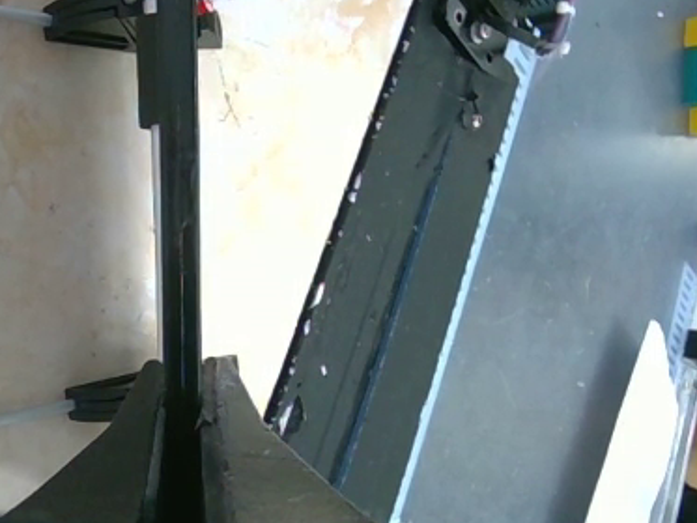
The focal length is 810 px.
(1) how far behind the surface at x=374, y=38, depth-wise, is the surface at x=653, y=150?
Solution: Depth difference is 312 millimeters.
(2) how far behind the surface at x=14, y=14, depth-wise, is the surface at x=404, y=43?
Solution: Depth difference is 200 millimeters.
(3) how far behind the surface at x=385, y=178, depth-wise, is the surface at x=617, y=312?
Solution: Depth difference is 256 millimeters.
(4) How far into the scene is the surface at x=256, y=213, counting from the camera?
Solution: It's roughly 387 millimeters from the lens.
